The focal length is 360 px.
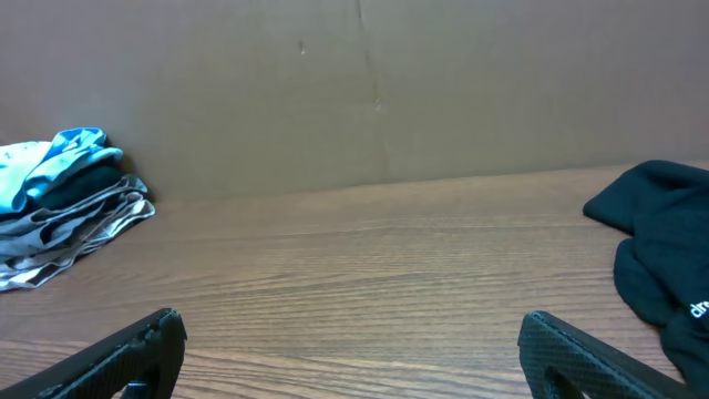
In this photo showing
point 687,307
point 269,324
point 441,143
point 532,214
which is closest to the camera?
point 687,307

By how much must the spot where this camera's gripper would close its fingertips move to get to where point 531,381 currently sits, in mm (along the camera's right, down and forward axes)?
(45, 11, -5)

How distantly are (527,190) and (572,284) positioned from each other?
0.21 m

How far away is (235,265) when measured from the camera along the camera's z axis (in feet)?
1.61

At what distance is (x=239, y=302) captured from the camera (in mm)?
415

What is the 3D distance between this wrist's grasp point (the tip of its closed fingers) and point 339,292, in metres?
0.31

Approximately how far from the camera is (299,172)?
26.41 inches

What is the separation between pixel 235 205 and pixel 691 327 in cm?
63.9

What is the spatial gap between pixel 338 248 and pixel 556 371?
407 millimetres

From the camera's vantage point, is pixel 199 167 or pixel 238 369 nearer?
pixel 238 369

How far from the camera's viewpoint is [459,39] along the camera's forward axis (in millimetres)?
519

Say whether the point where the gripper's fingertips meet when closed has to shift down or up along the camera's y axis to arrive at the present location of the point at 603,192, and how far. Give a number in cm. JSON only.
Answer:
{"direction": "up", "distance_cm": 4.2}

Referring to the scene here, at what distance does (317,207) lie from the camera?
608 mm

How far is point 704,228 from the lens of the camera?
353 millimetres

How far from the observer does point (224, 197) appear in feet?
2.40

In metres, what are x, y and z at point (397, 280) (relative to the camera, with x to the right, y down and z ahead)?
(0.051, 0.092, 0.400)

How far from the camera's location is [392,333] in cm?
33.4

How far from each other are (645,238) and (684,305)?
0.300 ft

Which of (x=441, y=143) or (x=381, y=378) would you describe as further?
(x=441, y=143)

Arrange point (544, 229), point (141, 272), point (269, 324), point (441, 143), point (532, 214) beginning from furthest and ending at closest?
point (441, 143) > point (141, 272) > point (532, 214) > point (544, 229) > point (269, 324)

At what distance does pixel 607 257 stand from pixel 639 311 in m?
0.08

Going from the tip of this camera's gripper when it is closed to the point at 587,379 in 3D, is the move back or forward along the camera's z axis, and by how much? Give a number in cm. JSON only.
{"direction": "back", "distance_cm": 2.6}

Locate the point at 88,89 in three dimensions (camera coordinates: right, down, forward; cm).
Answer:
(-49.5, -20.4, 66.9)

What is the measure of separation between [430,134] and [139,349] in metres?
0.56

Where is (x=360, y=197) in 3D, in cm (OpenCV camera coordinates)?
(1.6, 0.0, 61.3)

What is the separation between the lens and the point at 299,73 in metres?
0.58

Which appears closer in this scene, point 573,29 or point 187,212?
point 573,29
